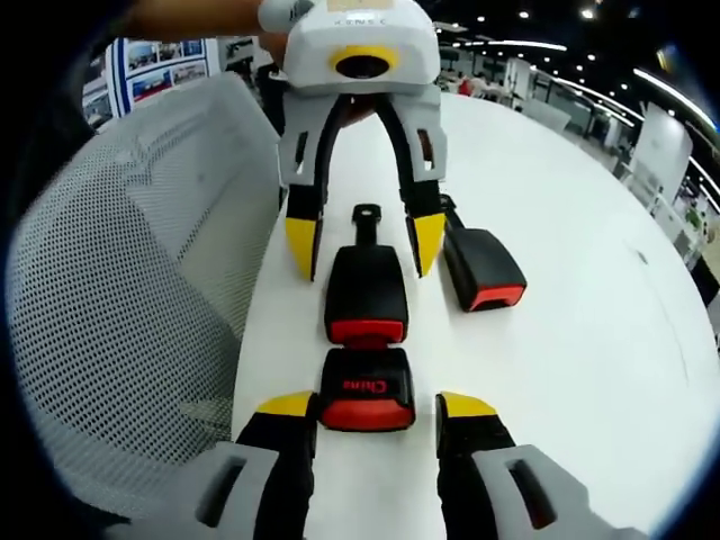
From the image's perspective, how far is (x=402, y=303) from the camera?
0.485ft

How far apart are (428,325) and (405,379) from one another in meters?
0.06

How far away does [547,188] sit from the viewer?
32.9 centimetres

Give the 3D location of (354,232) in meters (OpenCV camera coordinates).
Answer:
(-0.012, -0.047, 0.234)

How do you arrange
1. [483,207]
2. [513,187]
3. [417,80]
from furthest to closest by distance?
[513,187] → [483,207] → [417,80]

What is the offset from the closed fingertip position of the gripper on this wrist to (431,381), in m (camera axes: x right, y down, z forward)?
(0.039, 0.007, 0.020)

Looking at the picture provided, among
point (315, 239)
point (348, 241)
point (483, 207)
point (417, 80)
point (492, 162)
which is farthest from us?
point (492, 162)

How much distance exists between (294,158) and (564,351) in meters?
0.26

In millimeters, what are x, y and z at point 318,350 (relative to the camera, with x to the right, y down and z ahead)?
(-34, 50, 160)

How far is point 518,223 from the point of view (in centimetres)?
25.2

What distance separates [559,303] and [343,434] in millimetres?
223

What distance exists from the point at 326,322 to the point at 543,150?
2.611ft

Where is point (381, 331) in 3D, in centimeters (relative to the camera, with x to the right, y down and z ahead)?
(0.9, 3.2, 14.3)

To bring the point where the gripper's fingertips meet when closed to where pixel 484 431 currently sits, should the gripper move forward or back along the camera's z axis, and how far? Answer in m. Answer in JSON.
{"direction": "back", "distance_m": 0.057}

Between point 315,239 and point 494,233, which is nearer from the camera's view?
point 315,239

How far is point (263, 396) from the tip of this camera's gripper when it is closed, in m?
0.08

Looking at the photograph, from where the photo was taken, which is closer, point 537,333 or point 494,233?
point 537,333

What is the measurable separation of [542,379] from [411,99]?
0.22 m

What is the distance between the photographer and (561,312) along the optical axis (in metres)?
0.17

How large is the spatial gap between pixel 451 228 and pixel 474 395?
0.455ft

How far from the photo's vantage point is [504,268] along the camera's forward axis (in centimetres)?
16.3

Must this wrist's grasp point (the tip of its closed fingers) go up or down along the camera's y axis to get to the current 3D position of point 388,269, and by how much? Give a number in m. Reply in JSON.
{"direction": "up", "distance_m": 0.069}

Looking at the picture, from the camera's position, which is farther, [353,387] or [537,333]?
[537,333]

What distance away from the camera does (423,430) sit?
0.12 meters

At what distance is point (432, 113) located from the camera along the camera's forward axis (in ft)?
0.40

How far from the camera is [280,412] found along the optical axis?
3.15 inches

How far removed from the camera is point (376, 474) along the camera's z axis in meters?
0.11
